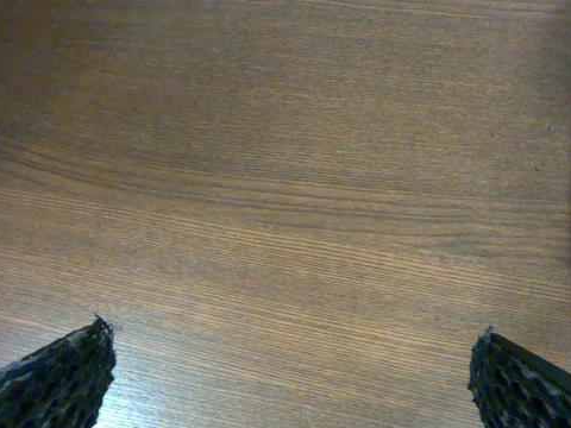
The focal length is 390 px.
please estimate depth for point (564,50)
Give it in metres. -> 0.252m
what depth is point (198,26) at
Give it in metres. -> 0.307m
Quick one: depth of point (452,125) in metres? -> 0.256m
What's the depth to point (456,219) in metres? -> 0.244m
